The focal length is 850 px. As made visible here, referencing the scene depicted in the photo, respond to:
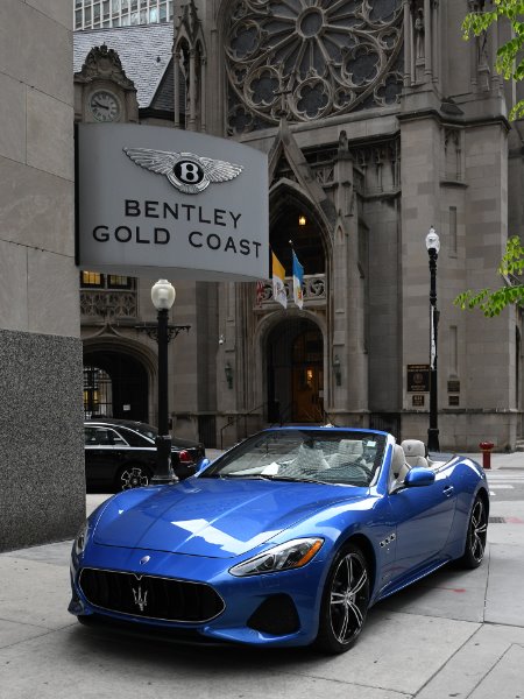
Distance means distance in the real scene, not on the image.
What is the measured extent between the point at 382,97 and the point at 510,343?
10965 millimetres

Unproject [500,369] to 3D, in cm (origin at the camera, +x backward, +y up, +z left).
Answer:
(-2922, -70, -817)

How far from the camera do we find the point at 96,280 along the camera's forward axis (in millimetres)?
34500

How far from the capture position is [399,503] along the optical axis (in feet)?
20.4

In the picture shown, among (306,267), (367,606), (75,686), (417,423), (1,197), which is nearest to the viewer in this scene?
(75,686)

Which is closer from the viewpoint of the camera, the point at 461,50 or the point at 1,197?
the point at 1,197

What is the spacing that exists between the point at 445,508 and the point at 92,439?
9771mm

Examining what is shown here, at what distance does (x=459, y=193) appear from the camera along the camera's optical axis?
30.1 metres

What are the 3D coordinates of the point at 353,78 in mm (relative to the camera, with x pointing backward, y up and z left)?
(-34125, 10851, -3664)

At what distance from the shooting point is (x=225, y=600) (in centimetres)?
464

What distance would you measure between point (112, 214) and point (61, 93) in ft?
4.71

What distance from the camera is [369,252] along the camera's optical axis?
32.0 metres

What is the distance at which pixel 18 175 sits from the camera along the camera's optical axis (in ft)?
28.6

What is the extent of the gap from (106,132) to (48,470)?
392cm

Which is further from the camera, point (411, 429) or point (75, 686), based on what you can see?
point (411, 429)

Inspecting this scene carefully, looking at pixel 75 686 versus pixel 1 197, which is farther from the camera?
pixel 1 197

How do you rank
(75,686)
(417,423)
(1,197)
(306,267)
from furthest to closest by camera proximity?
(306,267), (417,423), (1,197), (75,686)

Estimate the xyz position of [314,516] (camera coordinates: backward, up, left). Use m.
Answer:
(-5.26, -1.03, -0.33)

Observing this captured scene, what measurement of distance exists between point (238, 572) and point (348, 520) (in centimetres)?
95

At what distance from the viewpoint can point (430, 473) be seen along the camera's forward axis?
631 centimetres

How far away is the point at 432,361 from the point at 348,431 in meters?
16.6

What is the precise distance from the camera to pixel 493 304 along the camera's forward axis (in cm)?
1102

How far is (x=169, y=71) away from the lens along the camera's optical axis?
40.0 meters
